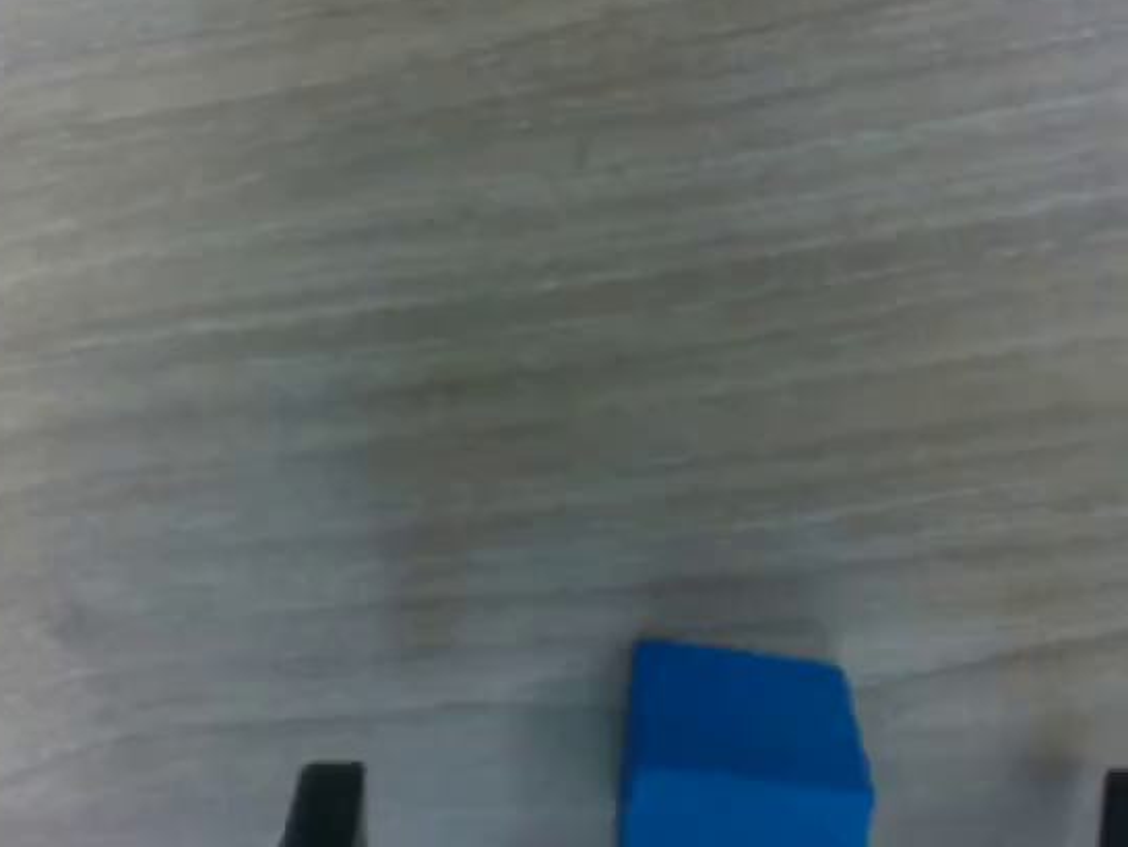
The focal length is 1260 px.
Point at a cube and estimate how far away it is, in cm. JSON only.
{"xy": [744, 755], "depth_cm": 13.8}
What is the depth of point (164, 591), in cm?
16.8
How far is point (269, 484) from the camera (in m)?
0.161
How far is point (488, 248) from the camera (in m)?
0.149
